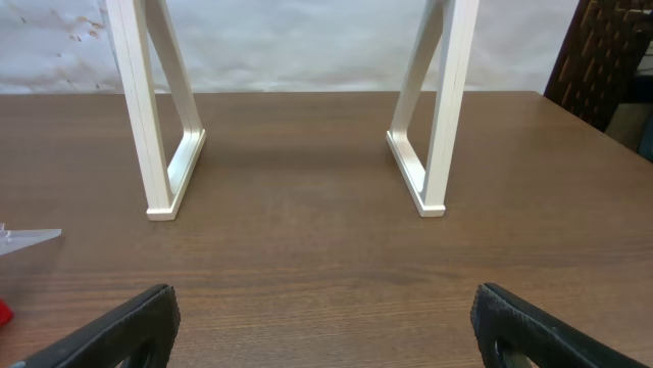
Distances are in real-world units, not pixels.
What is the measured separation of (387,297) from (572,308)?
16.0cm

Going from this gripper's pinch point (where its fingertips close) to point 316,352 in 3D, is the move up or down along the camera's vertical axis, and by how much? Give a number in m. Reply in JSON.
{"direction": "down", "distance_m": 0.092}

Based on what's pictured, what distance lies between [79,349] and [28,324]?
10.68 inches

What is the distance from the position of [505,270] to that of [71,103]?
2.146 feet

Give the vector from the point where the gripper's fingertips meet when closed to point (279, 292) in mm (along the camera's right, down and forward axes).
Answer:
(-39, 60, 185)

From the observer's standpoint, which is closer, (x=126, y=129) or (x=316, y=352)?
(x=316, y=352)

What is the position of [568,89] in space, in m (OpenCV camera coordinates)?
(0.515, -0.203, 0.698)

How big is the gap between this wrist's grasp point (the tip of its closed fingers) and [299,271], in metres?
0.210

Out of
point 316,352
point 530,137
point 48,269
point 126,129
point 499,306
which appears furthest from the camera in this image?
point 530,137

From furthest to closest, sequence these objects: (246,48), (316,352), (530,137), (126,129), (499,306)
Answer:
(246,48) > (530,137) > (126,129) > (316,352) > (499,306)

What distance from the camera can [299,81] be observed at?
0.607m

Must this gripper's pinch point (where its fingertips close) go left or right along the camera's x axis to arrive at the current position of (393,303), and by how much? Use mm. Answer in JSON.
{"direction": "right", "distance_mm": 58}

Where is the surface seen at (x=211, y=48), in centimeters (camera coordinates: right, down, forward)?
(-18.8, -22.8, 55.4)

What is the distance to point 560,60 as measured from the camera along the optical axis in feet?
2.145

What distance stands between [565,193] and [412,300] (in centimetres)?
27.3

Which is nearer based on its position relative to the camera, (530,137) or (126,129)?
(126,129)

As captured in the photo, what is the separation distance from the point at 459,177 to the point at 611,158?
25.2cm

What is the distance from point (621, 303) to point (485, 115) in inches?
14.39

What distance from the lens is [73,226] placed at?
33.0 cm

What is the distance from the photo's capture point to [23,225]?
1.076 ft

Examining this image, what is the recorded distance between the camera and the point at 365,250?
0.325 meters

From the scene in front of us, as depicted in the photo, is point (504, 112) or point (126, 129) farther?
point (504, 112)

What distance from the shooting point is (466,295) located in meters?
0.290

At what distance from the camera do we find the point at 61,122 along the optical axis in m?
0.487

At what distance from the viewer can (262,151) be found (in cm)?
45.2

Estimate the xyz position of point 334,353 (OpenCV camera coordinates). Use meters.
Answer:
(0.007, 0.124, 0.246)

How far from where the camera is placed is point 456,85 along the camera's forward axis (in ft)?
1.023
